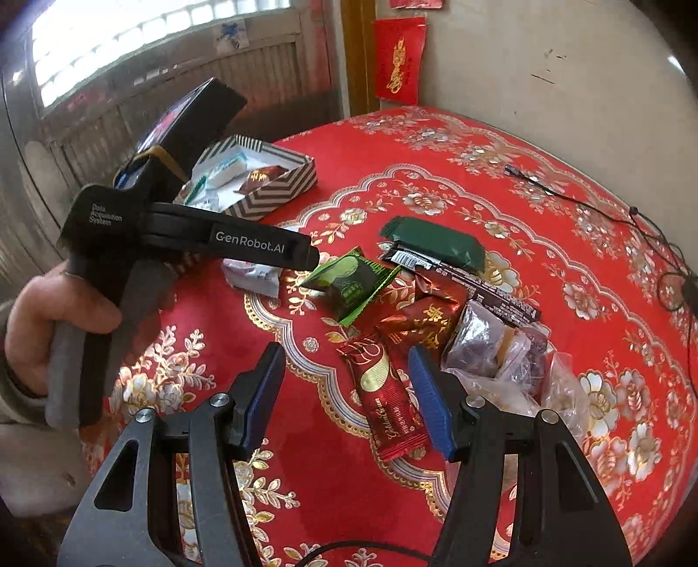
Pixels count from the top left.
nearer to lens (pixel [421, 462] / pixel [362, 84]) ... pixel [421, 462]
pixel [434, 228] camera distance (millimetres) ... 236
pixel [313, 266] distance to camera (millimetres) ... 191
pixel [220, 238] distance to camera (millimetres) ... 107
